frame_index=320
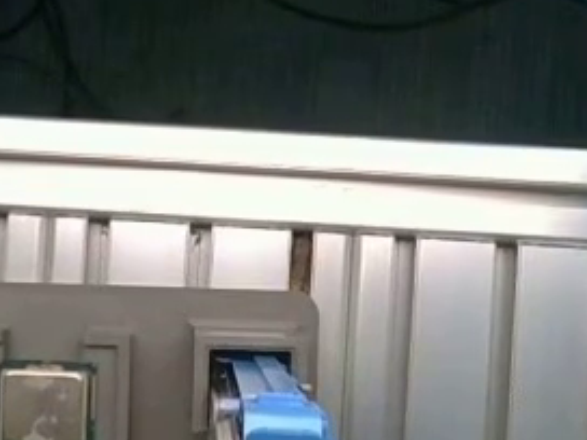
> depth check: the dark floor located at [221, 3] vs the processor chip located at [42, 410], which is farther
the dark floor
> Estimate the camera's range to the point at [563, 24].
approximately 121.9 centimeters
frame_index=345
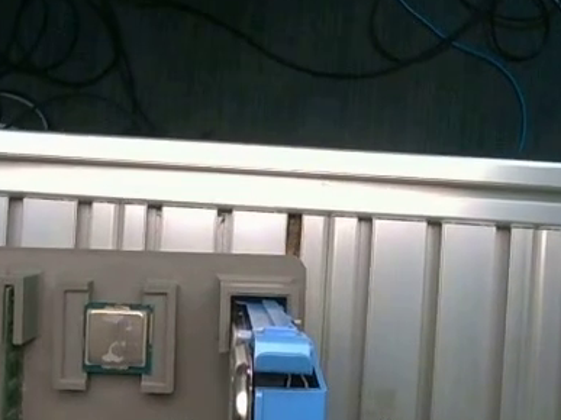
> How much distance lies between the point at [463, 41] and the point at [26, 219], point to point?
approximately 108.6 centimeters
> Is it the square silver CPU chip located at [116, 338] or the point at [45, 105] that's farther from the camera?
the point at [45, 105]
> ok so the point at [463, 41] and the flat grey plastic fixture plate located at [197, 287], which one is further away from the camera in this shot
the point at [463, 41]
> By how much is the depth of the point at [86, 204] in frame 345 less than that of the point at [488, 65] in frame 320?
88.8 centimeters
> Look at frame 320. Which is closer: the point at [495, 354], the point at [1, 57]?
the point at [495, 354]
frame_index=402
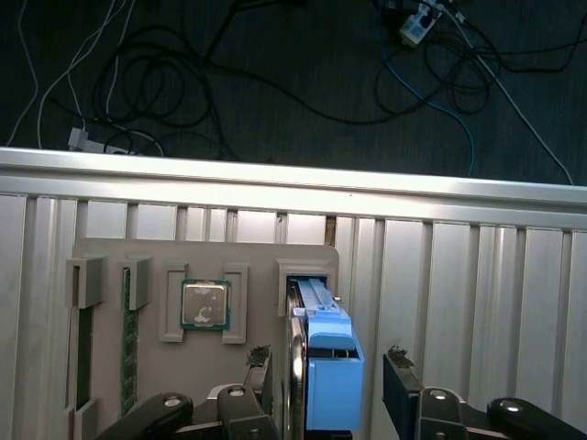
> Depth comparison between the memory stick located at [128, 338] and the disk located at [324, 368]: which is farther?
the memory stick
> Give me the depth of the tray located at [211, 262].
approximately 28.0 centimeters
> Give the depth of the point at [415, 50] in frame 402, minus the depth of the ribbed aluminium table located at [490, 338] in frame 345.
79.4 centimeters
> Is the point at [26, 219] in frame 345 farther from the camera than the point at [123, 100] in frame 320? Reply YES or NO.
NO
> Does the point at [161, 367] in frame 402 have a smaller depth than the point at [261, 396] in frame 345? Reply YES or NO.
NO
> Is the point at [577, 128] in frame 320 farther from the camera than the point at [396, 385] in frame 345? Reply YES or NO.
YES
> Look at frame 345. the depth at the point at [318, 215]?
approximately 33.1 centimeters
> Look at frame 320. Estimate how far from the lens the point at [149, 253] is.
approximately 32.8 centimeters
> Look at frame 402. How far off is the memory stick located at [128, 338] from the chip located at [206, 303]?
approximately 6.0 centimeters
